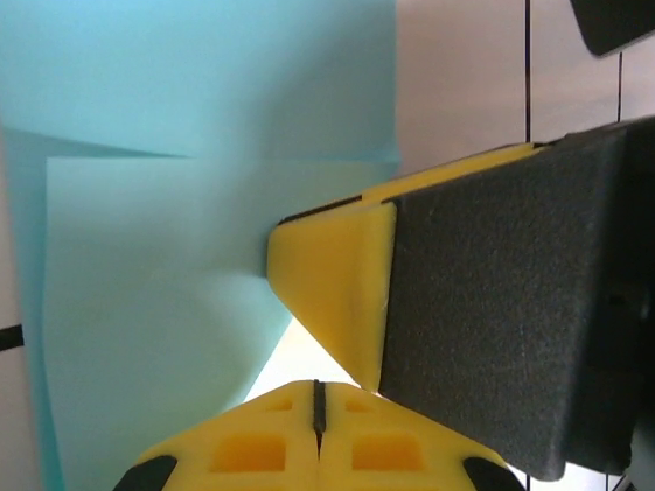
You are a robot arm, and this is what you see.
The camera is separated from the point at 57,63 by 8.0 centimeters.
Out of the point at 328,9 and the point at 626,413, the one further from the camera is the point at 328,9.
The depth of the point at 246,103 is 10.5 centimeters.
